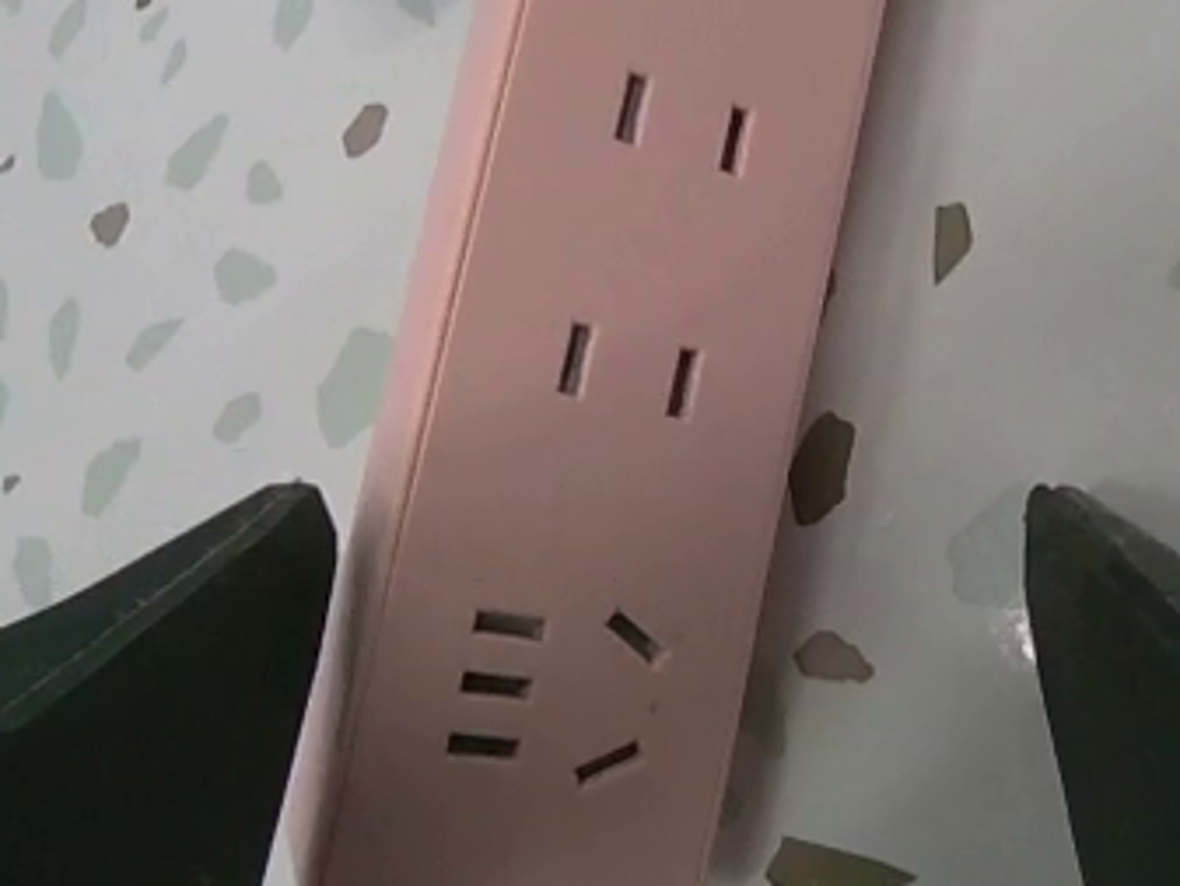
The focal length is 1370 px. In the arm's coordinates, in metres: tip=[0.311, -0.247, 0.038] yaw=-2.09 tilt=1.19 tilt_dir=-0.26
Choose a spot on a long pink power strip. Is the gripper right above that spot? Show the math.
Long pink power strip: pixel (523, 733)
Going straight down, the gripper lands at: (686, 518)
Error right in the picture ≈ -0.014 m
Error up in the picture ≈ -0.023 m
Picture right, in the arm's axes = (cos(yaw), sin(yaw)) = (cos(-2.09), sin(-2.09)) = (-0.496, -0.868)
Picture up, in the arm's axes = (-sin(yaw), cos(yaw)) = (0.868, -0.496)
Move = error right * picture right + error up * picture up = -0.014 * (-0.496, -0.868) + (-0.023) * (0.868, -0.496) = (-0.013, 0.024) m
Target = tip + move = (0.311, -0.247) + (-0.013, 0.024) = (0.298, -0.223) m
Distance to move = sqrt((-0.013)^2 + 0.024^2) = 0.027 m
Lined up (within 0.02 m)? 0.027 >= 0.02, so no
